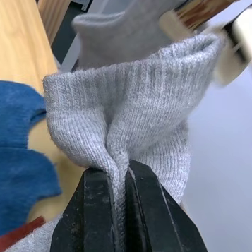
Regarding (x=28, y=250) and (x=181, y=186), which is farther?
(x=181, y=186)

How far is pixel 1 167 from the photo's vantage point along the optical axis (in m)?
0.233

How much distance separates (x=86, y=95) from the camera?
0.099 metres

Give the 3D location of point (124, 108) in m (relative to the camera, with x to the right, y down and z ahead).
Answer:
(-0.001, -0.006, 0.096)

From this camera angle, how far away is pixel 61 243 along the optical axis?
0.062m

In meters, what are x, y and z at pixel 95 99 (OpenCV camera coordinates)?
(-0.011, -0.010, 0.100)

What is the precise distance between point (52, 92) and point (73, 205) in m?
0.045

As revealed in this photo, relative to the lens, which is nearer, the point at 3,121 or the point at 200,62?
the point at 200,62

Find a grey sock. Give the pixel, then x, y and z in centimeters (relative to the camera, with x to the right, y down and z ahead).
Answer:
[137,114], at (0.4, -0.4, 9.5)

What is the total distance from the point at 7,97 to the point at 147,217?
260 millimetres

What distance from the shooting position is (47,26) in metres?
0.463

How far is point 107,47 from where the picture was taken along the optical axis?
0.187 meters

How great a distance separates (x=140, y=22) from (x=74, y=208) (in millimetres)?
130

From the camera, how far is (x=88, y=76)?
0.320 feet

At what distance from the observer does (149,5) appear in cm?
16.4

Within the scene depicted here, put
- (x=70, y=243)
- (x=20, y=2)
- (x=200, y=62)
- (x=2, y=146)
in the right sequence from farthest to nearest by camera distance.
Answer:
(x=20, y=2) → (x=2, y=146) → (x=200, y=62) → (x=70, y=243)

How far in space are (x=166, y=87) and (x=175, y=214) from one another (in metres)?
0.041

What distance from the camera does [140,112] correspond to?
0.310ft
